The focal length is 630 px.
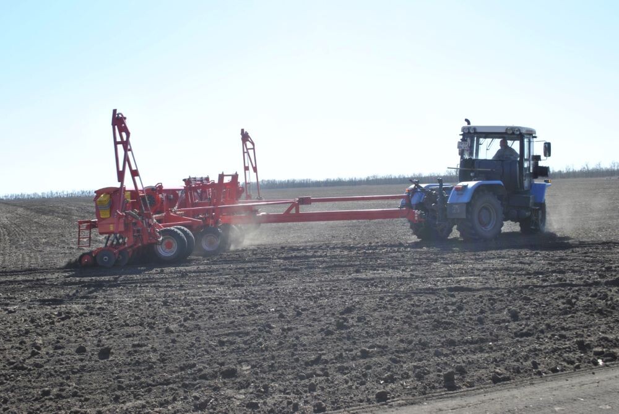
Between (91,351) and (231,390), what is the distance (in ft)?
6.13

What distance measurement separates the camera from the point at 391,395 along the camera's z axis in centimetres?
484

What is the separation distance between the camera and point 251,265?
11594 mm

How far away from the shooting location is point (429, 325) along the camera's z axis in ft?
21.3

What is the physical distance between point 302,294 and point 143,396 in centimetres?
364

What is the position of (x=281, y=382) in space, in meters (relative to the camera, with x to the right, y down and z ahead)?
(-0.23, 1.44, 5.17)

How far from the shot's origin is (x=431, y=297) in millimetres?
7773

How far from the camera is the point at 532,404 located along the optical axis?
4.59 meters

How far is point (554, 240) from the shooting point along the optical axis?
13.4m

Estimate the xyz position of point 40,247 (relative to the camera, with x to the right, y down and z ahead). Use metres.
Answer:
(-7.21, 1.08, 16.95)

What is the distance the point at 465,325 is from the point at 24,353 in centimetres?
440

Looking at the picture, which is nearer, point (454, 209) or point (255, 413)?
point (255, 413)

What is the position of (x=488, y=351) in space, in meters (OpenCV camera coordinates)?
(1.62, 1.31, 5.70)

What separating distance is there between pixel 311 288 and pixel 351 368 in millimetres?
3458

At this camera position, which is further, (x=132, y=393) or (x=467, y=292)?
(x=467, y=292)

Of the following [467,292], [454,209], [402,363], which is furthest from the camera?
[454,209]

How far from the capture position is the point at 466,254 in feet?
38.1

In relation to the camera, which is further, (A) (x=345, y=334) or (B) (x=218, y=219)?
(B) (x=218, y=219)

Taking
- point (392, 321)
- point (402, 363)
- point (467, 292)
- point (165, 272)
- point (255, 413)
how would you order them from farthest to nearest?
point (165, 272) > point (467, 292) > point (392, 321) > point (402, 363) > point (255, 413)

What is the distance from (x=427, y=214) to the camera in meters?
14.4

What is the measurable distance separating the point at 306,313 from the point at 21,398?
10.4ft

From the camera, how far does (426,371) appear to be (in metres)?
5.27

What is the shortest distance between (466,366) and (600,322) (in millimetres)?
1980
